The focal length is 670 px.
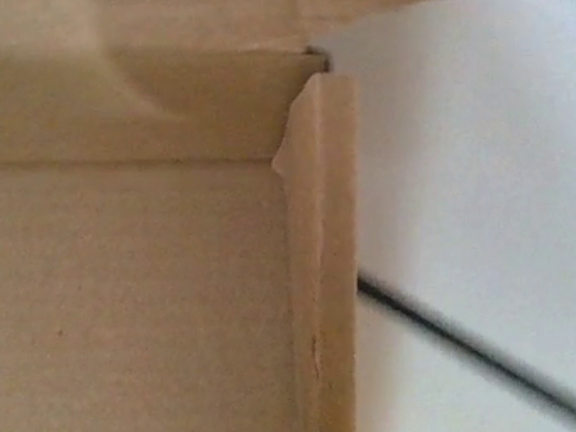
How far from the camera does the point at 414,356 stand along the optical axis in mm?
122

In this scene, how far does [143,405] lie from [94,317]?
0.059 ft

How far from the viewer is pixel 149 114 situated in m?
0.115

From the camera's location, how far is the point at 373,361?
0.122 m

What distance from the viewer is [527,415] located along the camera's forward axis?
121 mm

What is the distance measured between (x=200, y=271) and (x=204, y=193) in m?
0.014

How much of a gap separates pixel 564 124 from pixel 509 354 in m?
0.045

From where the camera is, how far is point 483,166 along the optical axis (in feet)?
0.407

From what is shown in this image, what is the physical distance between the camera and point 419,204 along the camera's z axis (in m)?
0.124

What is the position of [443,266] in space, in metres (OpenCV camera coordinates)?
(0.029, 0.009, 0.123)

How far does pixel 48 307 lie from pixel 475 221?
79 mm

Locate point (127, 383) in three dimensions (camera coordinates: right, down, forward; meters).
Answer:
(-0.028, 0.030, 0.118)

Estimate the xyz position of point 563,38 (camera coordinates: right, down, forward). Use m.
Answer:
(0.052, -0.034, 0.125)

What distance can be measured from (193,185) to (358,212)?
0.099 feet

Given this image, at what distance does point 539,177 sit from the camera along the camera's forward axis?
12.4cm

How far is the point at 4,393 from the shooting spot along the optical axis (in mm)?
118

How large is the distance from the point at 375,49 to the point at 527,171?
0.036 m

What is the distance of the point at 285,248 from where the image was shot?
12.0 centimetres
